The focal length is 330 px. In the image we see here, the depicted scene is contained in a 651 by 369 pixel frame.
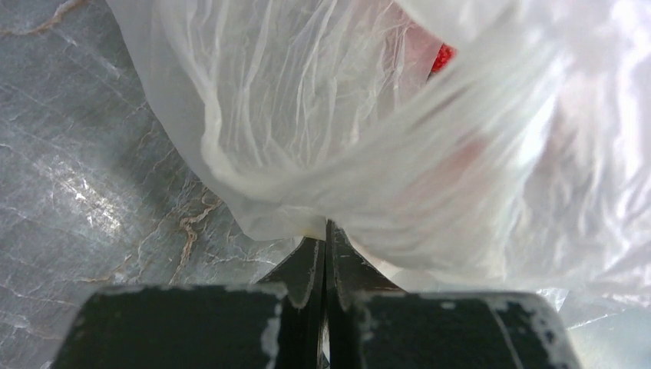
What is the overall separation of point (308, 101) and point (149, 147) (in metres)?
0.07

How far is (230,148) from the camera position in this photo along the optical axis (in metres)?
0.14

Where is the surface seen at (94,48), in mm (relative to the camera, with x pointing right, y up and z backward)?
(-90, 52, -124)

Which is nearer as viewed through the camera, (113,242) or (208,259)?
(113,242)

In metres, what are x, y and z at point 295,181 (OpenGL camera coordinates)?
(-0.016, 0.002, -0.149)

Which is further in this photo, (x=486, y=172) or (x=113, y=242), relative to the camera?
(x=486, y=172)

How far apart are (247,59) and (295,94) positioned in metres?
0.02

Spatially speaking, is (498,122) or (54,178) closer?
(54,178)

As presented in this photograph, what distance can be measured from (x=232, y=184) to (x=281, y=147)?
27 mm

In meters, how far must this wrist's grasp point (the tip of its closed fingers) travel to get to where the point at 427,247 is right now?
0.05

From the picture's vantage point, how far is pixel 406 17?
0.15m

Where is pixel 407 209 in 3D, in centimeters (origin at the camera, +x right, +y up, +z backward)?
(3.6, -1.1, -15.8)

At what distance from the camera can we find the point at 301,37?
0.469 ft

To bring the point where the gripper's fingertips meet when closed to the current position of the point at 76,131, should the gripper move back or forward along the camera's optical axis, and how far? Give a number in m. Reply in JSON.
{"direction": "back", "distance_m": 0.023}

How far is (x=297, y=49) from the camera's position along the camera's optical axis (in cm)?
14.4

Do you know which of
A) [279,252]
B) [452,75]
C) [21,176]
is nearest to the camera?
[21,176]

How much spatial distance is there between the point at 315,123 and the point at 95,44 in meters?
0.09

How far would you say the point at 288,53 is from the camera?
144 millimetres

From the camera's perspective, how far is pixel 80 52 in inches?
4.83

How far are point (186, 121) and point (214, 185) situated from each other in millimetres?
30

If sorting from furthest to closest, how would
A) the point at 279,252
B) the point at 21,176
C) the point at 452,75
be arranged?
the point at 279,252
the point at 452,75
the point at 21,176

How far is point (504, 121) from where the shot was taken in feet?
0.52

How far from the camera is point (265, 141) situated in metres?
0.15

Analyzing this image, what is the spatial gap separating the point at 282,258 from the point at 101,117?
4.05 inches

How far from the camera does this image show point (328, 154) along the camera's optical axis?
0.15 m

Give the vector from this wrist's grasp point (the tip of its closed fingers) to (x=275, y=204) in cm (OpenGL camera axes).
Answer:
(-2.3, 1.0, -0.1)

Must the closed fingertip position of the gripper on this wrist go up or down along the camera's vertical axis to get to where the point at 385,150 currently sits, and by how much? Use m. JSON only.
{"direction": "up", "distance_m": 0.035}
